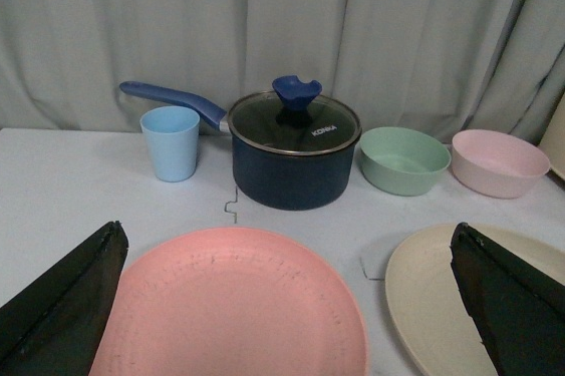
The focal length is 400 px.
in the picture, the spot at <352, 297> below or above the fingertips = below
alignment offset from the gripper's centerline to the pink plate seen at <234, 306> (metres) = left by 0.017; down by 0.254
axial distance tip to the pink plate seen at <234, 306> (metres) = 0.171
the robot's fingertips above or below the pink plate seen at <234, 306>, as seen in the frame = above
